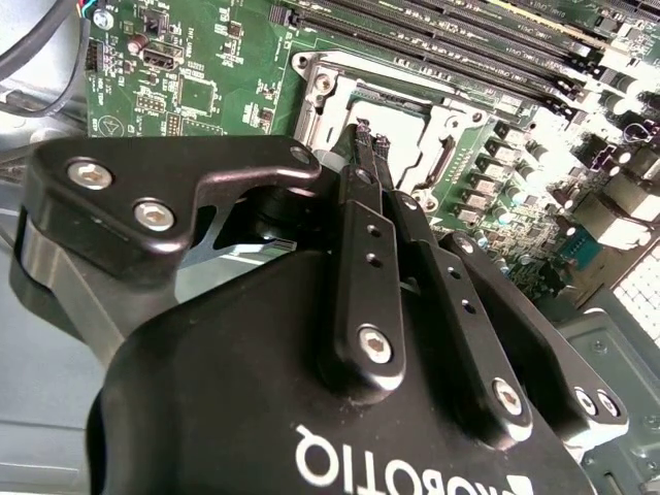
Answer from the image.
Query: How much more remote from the camera is point (556, 159) than point (363, 102)?
Result: That's about 33 millimeters.
Query: Which object has the greater depth, point (635, 170) or point (85, 248)?
Result: Point (635, 170) is further away.
Query: For my depth test, please say which of point (311, 59) and point (584, 413) is the farther object.
Result: Point (311, 59), by depth.
Query: Range to point (433, 358)?
Result: Looks like 86 millimeters.
Query: Estimate the distance that separates point (311, 59) and point (85, 248).
Result: 148 millimeters or so.
